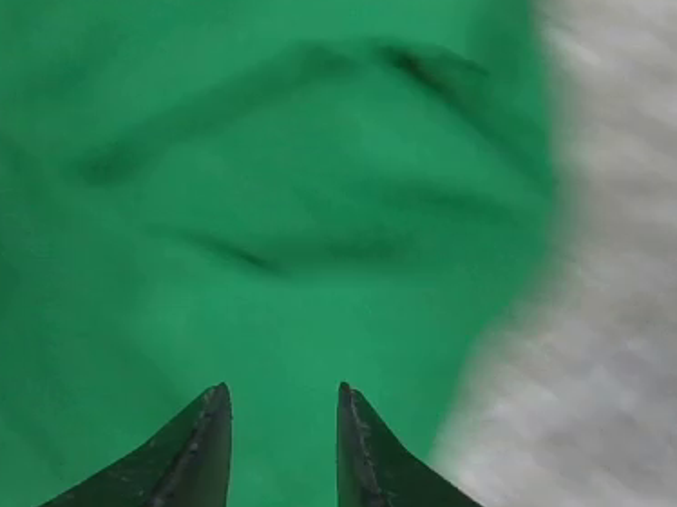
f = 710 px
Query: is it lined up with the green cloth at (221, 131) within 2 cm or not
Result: No.
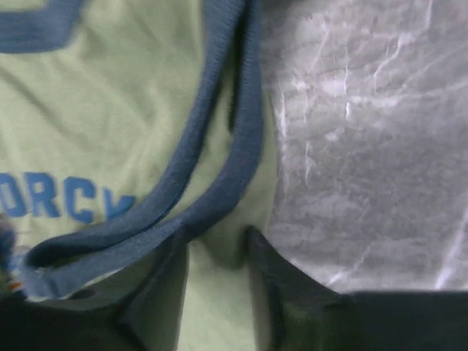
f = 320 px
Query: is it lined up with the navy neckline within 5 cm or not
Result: No.
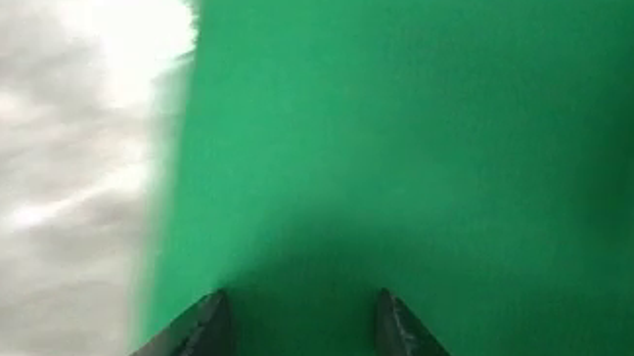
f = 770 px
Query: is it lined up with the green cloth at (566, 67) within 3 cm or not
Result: No.
